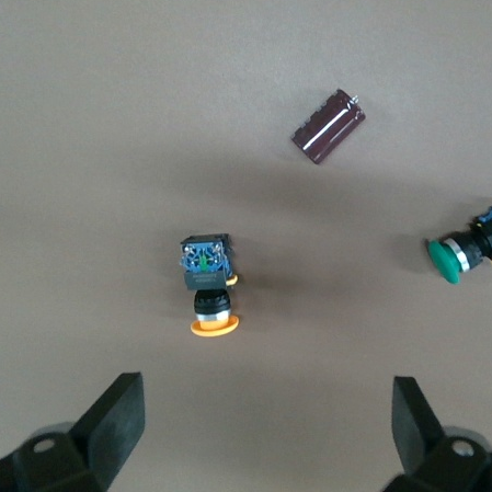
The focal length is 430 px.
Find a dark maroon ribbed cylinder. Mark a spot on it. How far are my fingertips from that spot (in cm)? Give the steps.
Where the fingertips would meet: pixel (271, 385), depth ≈ 16.4 cm
Dark maroon ribbed cylinder: pixel (339, 114), depth ≈ 30.5 cm
Forward = object depth - fingertip depth = 30.5 - 16.4 = 14.1 cm
Right of the fingertips ≈ 3.9 cm
Down from the fingertips ≈ -14.3 cm
Distance = √(forward² + right² + down²) = √(14.1² + 3.9² + (-14.3)²) = 20.5 cm
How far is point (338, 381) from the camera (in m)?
0.385
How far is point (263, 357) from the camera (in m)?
0.380
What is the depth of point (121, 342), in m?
0.378
